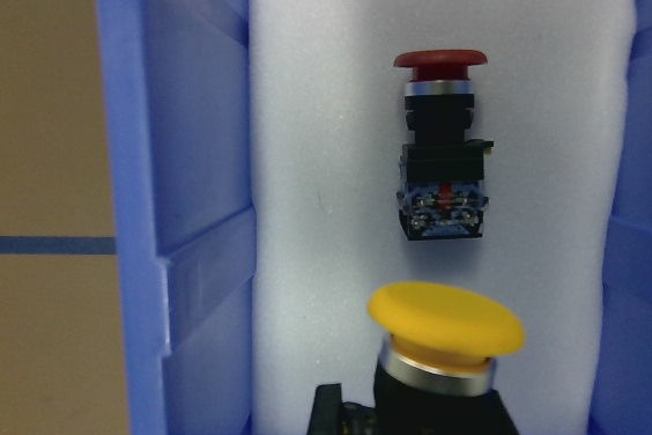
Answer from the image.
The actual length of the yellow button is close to 43 mm.
